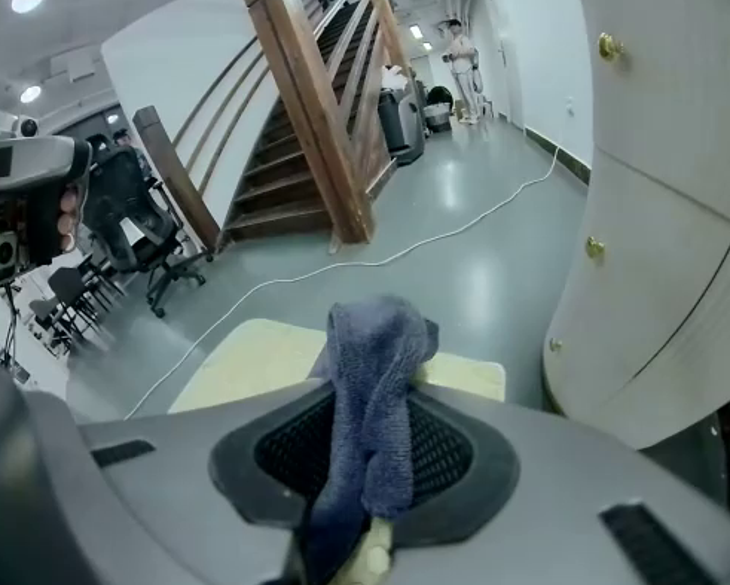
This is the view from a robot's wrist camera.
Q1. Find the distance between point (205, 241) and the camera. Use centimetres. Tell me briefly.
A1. Relative to the camera, point (205, 241) sits at a depth of 165.4 centimetres.

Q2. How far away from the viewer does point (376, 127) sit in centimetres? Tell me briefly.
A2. The range from the camera to point (376, 127) is 149.5 centimetres.

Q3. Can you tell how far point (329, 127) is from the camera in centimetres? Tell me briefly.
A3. The distance from the camera to point (329, 127) is 73.7 centimetres.

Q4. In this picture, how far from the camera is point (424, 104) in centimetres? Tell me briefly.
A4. Point (424, 104) sits 269.8 centimetres from the camera.

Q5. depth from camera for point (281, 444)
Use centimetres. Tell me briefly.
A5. The camera is separated from point (281, 444) by 6.6 centimetres.

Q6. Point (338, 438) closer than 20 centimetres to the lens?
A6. yep

